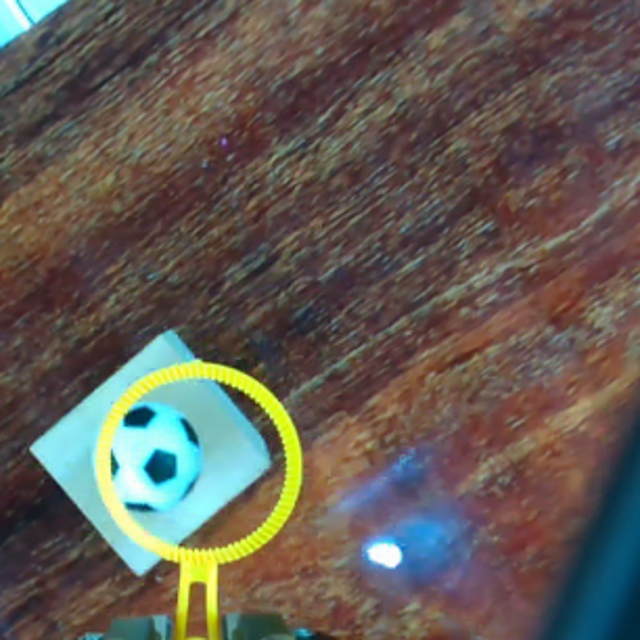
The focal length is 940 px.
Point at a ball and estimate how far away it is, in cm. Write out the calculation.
Location: (155, 450)
Endpoints: (156, 404), (156, 511)
Span in the image = 511 - 404 = 107 px
Actual span ≈ 3.3 cm
Depth = focal length * actual span / span in the image = 940 * 3.3 / 107 = 29.0 cm
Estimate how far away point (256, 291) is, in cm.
37.9
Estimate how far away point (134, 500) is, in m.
0.30
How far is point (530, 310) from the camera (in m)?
0.38
